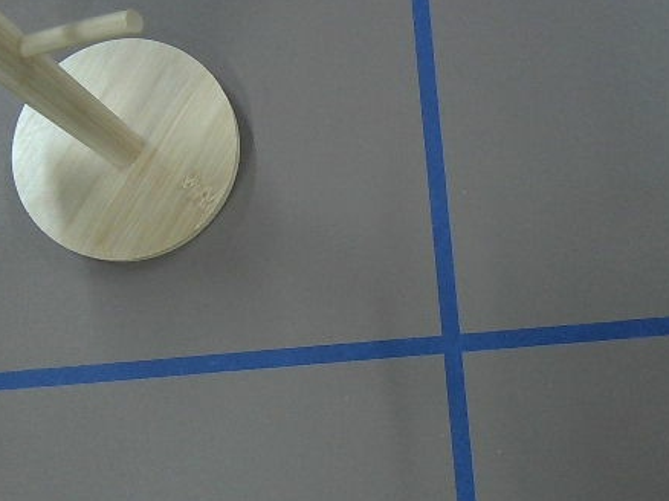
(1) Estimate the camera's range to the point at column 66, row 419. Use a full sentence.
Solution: The camera's distance to the point at column 66, row 419 comes out to 40.0 cm.
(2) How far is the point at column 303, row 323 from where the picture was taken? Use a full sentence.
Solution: The point at column 303, row 323 is at a depth of 39.6 cm.
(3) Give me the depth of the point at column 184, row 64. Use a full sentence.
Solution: The camera depth at the point at column 184, row 64 is 40.7 cm.
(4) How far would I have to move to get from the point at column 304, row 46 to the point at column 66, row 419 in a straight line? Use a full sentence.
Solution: Measured in 3D, the distance from the point at column 304, row 46 to the point at column 66, row 419 is 25.0 cm.
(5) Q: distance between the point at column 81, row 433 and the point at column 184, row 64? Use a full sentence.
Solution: distance from the point at column 81, row 433 to the point at column 184, row 64 is roughly 21.3 cm
